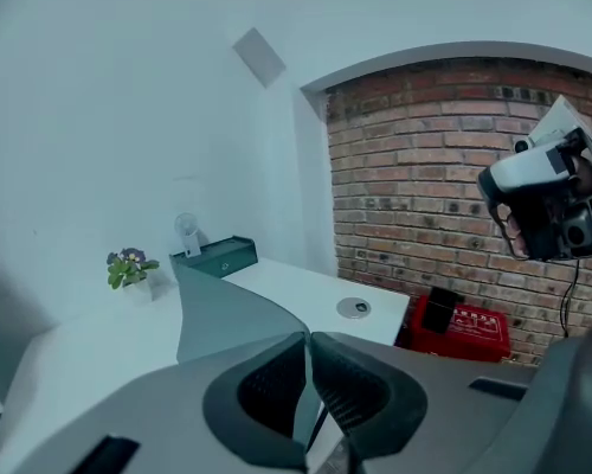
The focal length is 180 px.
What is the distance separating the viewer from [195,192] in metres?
0.532

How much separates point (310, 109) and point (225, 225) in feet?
1.927

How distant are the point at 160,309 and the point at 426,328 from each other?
0.765 metres

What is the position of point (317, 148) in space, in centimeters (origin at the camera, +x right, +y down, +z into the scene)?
(9.1, -38.0, 72.2)

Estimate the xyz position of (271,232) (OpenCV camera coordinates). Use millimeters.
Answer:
(-107, -19, 779)

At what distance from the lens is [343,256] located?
2.766 feet

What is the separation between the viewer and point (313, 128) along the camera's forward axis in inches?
27.05

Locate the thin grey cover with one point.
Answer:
(226, 312)

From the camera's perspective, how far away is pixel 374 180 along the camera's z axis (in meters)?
0.662

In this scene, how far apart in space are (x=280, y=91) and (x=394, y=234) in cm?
73.8

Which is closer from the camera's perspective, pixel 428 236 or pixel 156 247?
pixel 156 247

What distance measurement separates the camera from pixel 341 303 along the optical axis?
0.331 metres

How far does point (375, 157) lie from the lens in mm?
634

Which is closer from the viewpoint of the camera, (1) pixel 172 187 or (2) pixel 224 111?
(1) pixel 172 187

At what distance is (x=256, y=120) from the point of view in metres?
0.653

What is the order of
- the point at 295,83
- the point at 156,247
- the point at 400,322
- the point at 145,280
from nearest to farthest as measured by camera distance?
the point at 400,322 → the point at 145,280 → the point at 156,247 → the point at 295,83

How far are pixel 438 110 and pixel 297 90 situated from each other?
1.732ft

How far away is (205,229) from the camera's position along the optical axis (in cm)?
57.0
